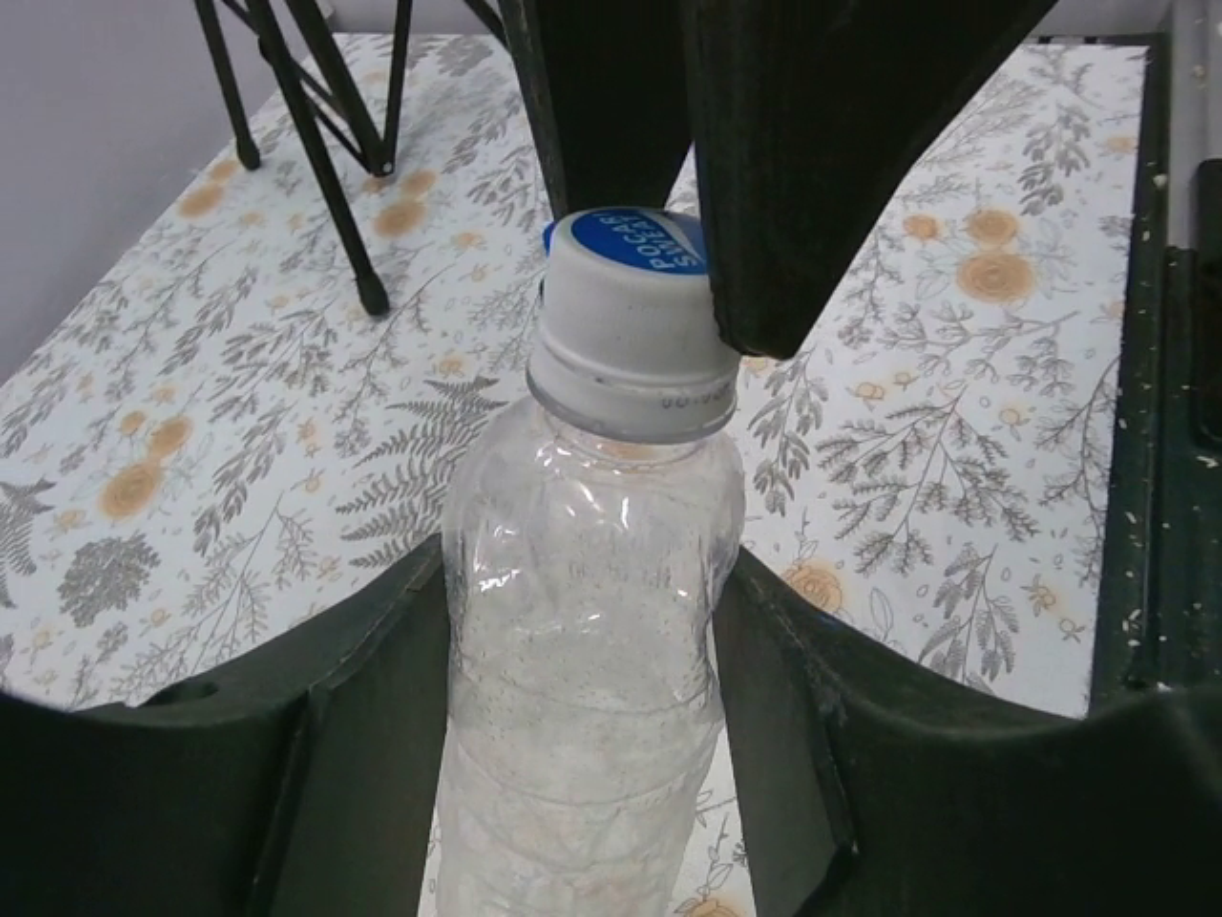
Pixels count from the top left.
Operator: the cap at (631, 358) broader than 13 mm
Robot: yes
Operator: how far away is the cap at (631, 358) from the camera in this shot
I need it in millimeters. No need to be exact. Leave out the unit.
Robot: 99
Operator: In this picture, how far from the camera is the bottle at (592, 530) (millimeters)? No need to be exact. Leave out the unit.
Robot: 112
